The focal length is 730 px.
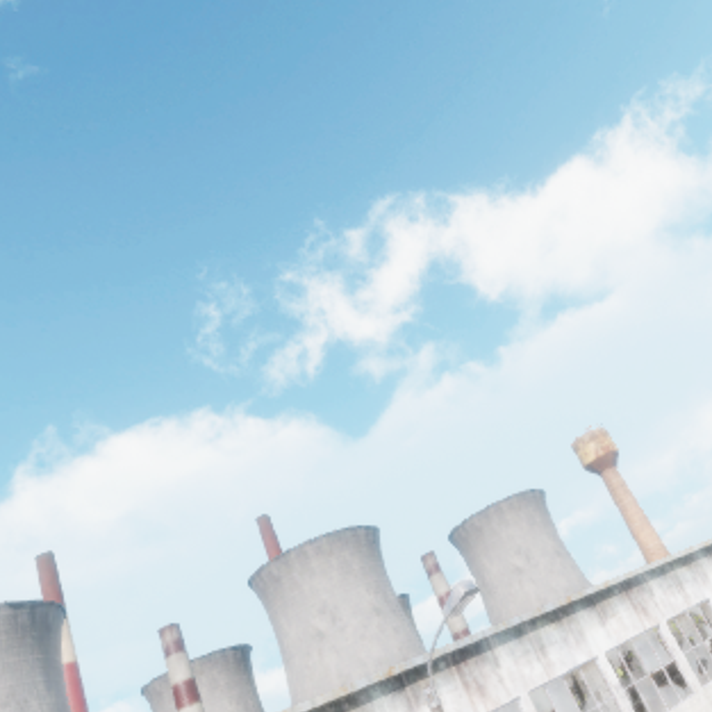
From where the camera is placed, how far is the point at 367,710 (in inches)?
752

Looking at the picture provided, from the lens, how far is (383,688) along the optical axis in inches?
776

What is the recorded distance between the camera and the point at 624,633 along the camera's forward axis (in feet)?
82.4

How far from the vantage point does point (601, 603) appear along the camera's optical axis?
83.6ft

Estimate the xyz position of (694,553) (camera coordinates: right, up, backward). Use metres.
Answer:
(15.02, -8.85, -30.03)

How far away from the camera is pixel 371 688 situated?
64.1ft

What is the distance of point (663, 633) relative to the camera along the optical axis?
86.1 ft

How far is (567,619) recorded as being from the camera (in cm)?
2424

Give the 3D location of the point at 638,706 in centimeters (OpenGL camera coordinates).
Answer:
(1829, -2260, -4430)

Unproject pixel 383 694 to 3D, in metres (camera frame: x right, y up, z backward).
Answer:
(0.93, -9.17, -19.58)

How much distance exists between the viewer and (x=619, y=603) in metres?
25.9

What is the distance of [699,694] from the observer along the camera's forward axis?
2504 centimetres
